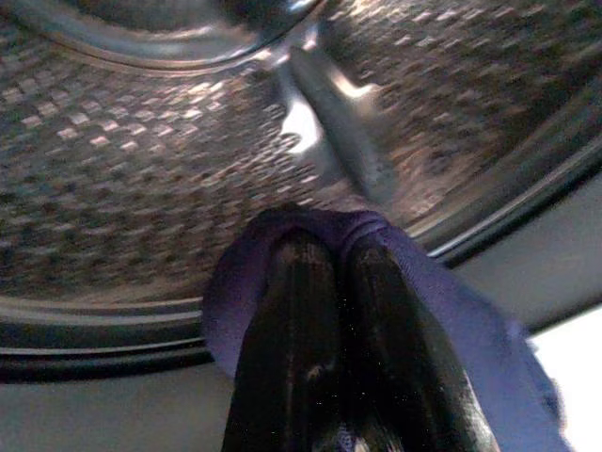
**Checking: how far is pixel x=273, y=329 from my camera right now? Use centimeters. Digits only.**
6.2

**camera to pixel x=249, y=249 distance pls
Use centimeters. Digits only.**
9.5

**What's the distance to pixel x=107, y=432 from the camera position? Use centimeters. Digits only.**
19.7

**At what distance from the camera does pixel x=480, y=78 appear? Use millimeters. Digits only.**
304

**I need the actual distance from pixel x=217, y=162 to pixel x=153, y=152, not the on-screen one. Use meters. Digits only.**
0.057

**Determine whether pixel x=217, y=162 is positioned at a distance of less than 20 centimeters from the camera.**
No.

